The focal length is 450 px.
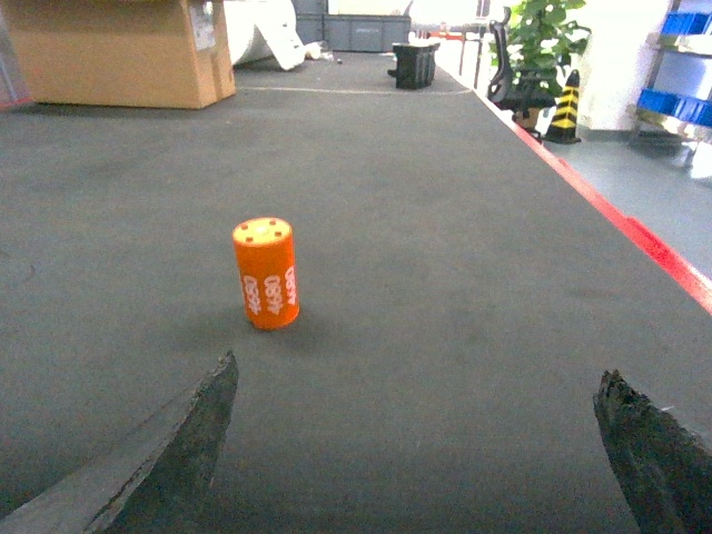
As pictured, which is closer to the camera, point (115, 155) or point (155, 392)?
point (155, 392)

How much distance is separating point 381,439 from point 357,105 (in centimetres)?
111.2

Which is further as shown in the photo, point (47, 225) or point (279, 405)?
point (47, 225)

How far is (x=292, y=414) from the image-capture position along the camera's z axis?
11.68 inches

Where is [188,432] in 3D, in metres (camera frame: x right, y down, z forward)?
(-0.031, 0.027, 0.078)

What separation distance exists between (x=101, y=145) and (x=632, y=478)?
979 millimetres

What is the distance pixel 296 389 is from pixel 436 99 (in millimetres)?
1232

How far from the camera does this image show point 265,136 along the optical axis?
3.042 feet

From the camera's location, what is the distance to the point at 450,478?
10.48 inches

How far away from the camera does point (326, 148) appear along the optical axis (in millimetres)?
857

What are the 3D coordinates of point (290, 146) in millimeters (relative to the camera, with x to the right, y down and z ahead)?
(-141, -255, 866)

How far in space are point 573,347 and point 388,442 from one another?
0.582ft

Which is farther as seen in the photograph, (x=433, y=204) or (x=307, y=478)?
(x=433, y=204)

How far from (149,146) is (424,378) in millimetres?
757

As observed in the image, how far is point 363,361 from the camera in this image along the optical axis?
13.34 inches

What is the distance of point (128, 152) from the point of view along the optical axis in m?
0.803

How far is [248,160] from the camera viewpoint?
0.780 metres

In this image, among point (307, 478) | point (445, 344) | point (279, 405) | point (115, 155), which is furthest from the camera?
point (115, 155)

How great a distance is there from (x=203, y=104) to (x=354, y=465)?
1.112 metres

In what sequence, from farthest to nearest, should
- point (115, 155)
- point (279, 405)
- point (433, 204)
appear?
point (115, 155), point (433, 204), point (279, 405)

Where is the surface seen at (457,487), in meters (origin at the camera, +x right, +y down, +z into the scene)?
(0.055, 0.124, 0.263)

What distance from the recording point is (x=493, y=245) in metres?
0.515

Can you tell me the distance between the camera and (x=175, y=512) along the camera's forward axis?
0.074 metres
